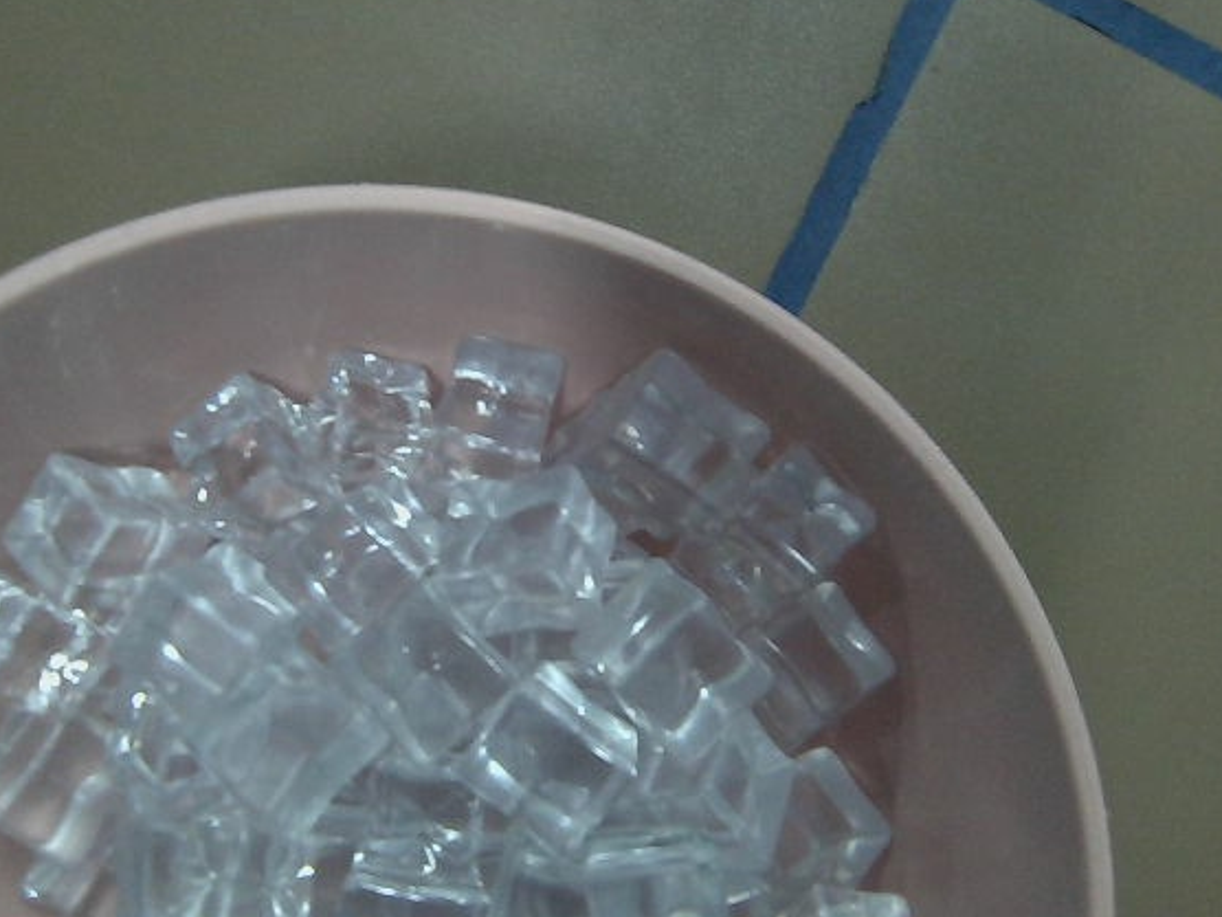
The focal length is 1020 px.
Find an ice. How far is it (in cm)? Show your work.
Position in the image: (93, 528)
Edges: (46, 462), (141, 584)
Size in pixels = √((141 − 46)² + (584 − 462)²) = 155 px
Physical size ≈ 2.6 cm
Depth = focal length × physical size / size in pixels = 1020 × 2.6 / 155 = 17.1 cm
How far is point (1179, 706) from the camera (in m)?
0.242
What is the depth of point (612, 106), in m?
0.236
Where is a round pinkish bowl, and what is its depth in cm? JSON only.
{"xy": [82, 350], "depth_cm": 15.5}
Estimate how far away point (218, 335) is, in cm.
17.1
